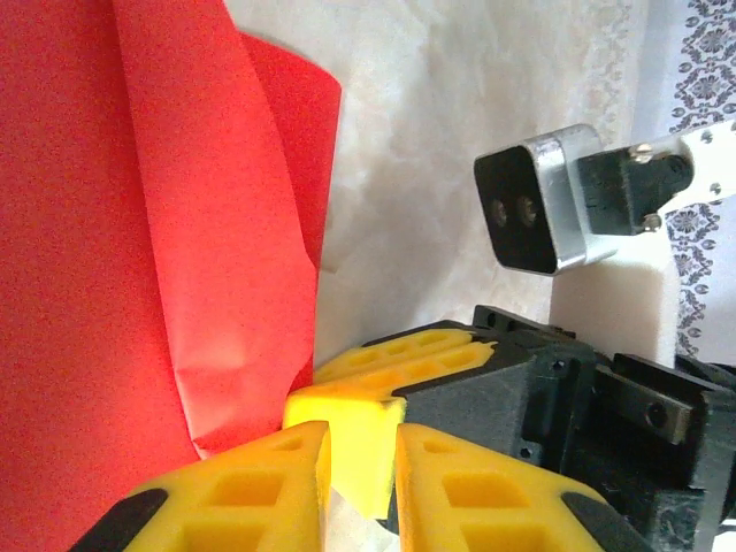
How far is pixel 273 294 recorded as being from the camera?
13.0 centimetres

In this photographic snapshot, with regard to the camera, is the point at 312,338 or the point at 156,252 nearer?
the point at 156,252

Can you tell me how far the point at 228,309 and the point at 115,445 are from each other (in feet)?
0.13

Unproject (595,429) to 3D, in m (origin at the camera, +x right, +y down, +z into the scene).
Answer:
(0.069, 0.044, 0.131)

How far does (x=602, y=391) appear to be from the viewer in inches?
5.10

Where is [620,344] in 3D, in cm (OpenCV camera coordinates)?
(8.0, 2.0, 13.8)

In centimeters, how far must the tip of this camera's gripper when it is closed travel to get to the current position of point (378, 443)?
2.0

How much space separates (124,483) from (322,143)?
0.352 feet

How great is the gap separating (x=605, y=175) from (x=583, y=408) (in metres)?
0.07

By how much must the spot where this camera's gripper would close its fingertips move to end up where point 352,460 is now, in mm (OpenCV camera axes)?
(-3, 12, 23)

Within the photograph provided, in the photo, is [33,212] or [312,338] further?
[312,338]

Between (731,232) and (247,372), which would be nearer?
(247,372)

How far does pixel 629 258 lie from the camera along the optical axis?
0.432 ft

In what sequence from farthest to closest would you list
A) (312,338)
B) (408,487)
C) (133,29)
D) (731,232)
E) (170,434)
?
(731,232), (312,338), (170,434), (133,29), (408,487)

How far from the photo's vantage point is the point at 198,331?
0.375ft

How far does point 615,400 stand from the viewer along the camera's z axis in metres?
0.12

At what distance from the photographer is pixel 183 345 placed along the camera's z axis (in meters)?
0.11

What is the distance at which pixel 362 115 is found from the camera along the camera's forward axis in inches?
6.13

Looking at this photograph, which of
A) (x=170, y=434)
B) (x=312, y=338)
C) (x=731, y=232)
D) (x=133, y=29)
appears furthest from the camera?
(x=731, y=232)

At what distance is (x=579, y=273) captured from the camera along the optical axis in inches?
5.88

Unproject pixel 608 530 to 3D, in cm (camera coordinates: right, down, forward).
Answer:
(3.1, 3.1, 5.5)

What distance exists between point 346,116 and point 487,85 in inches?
4.51

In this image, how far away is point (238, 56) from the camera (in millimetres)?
111

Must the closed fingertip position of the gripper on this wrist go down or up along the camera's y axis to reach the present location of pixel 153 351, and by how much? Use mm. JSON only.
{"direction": "up", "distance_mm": 17}

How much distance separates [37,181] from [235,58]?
0.176 feet

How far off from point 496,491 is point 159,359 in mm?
80

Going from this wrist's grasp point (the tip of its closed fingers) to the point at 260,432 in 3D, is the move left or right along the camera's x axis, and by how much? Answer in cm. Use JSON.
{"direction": "left", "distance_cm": 2.9}
